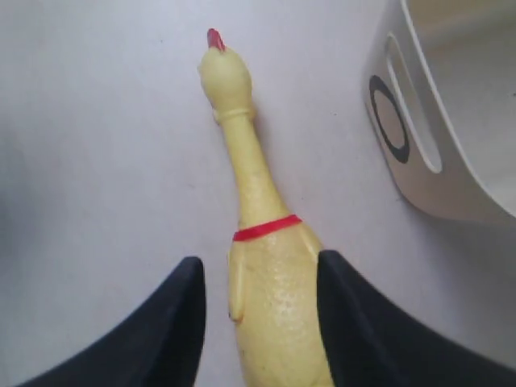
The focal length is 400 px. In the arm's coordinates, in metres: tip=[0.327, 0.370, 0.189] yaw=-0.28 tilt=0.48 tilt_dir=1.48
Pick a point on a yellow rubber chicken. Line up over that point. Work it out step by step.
Yellow rubber chicken: at (275, 247)
Where the gripper would land: (274, 254)
Offset right in the image: about 0.001 m
Offset up in the image: about 0.003 m
Image right, in the arm's axes = (cos(yaw), sin(yaw)) = (cos(-0.28), sin(-0.28)) = (0.961, -0.276)
Image up, in the arm's axes = (-sin(yaw), cos(yaw)) = (0.276, 0.961)
Move = offset right * image right + offset up * image up = 0.001 * (0.961, -0.276) + 0.003 * (0.276, 0.961) = (0.002, 0.003) m
New position = tip + move = (0.327, 0.370) + (0.002, 0.003) = (0.329, 0.373) m
Distance to move = sqrt(0.002^2 + 0.003^2) = 0.004 m
Lined up to begin with (within 0.02 m)? 0.004 < 0.02, so yes
